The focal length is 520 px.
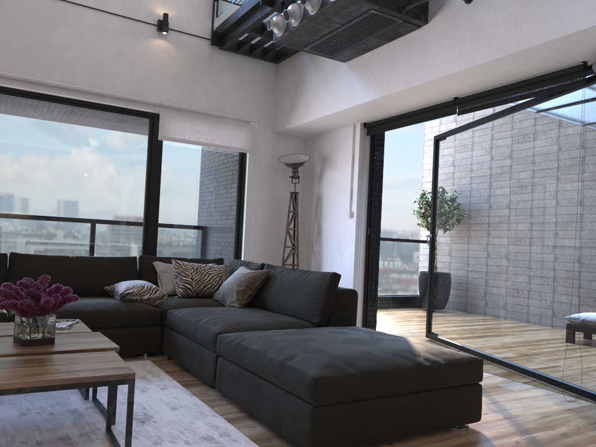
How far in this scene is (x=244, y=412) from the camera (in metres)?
2.59

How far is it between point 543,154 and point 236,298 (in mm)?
2477

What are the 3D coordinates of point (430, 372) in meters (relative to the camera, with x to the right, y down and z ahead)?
(0.60, 0.64, 2.33)

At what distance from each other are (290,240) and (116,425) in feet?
10.9

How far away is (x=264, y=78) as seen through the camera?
5507 millimetres

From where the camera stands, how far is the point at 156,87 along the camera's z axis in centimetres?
490

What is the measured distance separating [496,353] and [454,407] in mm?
1925

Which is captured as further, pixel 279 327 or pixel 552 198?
pixel 552 198

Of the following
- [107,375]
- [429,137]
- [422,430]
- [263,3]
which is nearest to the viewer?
[107,375]

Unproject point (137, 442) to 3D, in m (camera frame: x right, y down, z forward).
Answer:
(-0.67, 0.87, 2.13)

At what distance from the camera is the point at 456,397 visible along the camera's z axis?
242 centimetres

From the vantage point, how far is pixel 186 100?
5058mm

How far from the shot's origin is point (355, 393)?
2107 mm

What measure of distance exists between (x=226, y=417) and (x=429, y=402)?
97cm

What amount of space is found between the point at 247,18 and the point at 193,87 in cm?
87

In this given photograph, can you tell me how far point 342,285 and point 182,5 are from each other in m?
3.15

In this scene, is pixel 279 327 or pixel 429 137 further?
pixel 429 137

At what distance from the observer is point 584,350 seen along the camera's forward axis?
3.28m

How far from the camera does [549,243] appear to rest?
143 inches

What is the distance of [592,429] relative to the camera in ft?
8.48

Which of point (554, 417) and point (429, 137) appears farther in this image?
point (429, 137)

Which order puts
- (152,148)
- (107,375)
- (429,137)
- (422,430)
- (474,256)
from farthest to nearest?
(429,137) → (152,148) → (474,256) → (422,430) → (107,375)

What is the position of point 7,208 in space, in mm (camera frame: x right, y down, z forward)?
(-2441, -197, 4341)
